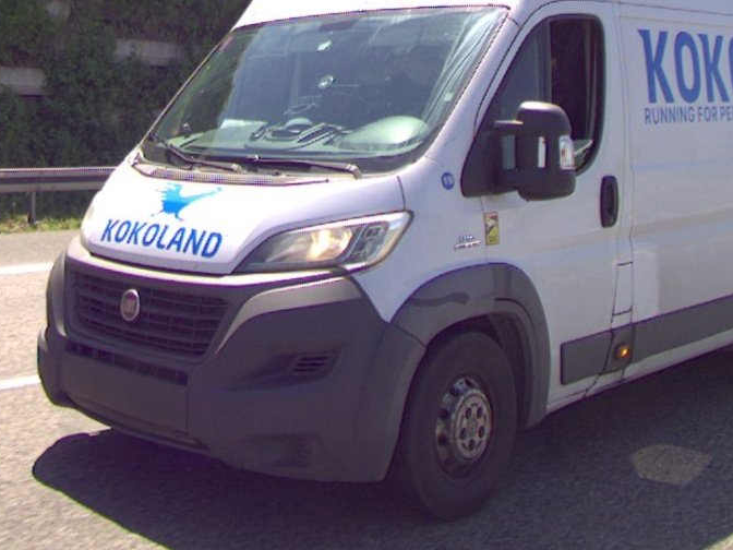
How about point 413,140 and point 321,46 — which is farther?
point 321,46

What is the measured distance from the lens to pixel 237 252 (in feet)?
15.8

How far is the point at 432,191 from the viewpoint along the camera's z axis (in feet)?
14.6

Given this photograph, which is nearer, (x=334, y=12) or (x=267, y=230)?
(x=267, y=230)

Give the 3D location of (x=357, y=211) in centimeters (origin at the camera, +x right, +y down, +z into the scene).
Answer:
(-4, -25, 443)

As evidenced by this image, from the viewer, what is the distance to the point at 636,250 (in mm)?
5236

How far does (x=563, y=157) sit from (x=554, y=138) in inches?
3.8

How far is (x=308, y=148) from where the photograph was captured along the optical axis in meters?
5.09

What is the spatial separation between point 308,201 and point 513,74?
1.01 metres

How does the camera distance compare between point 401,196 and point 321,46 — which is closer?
point 401,196

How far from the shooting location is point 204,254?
16.0ft

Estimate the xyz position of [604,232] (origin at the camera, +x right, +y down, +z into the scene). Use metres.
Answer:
(1.02, -0.19, 5.02)

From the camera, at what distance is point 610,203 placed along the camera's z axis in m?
5.02

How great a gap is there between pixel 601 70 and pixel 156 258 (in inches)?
92.3

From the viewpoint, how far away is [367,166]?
4718mm

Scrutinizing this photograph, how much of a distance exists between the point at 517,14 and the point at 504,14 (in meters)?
0.06

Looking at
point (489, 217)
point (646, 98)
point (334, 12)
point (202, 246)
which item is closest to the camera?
point (489, 217)

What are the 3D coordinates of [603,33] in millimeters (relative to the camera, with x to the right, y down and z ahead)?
(1135, -1133, 5408)

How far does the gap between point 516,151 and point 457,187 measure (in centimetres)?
31

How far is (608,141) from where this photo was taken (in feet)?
16.1

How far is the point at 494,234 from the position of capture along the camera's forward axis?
4441mm

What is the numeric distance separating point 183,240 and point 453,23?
164 cm

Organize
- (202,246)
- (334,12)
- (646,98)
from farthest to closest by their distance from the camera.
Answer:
(334,12)
(646,98)
(202,246)
